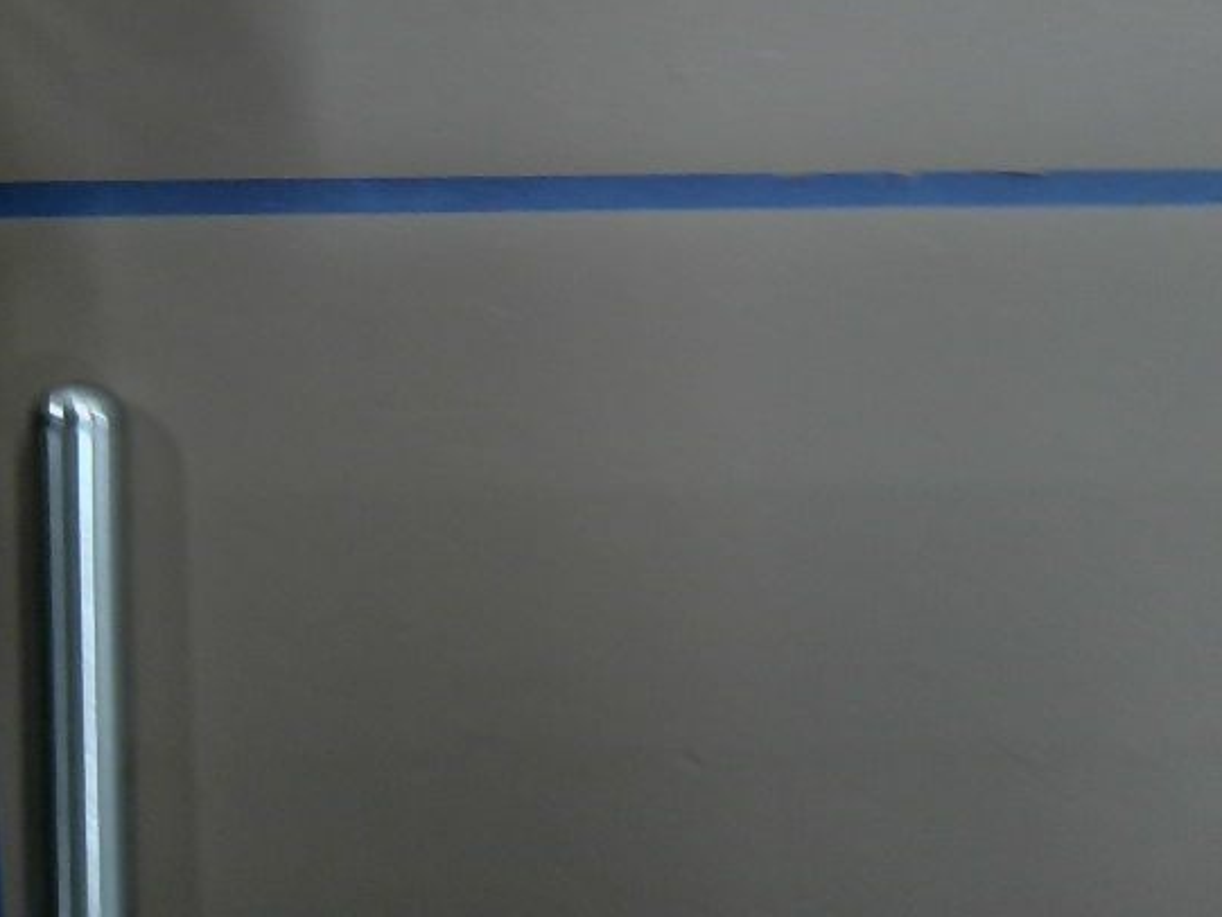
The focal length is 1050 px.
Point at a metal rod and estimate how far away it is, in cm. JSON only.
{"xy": [80, 414], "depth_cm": 27.7}
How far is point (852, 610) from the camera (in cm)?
29.1
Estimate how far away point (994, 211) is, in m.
0.284
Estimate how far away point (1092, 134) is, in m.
0.282
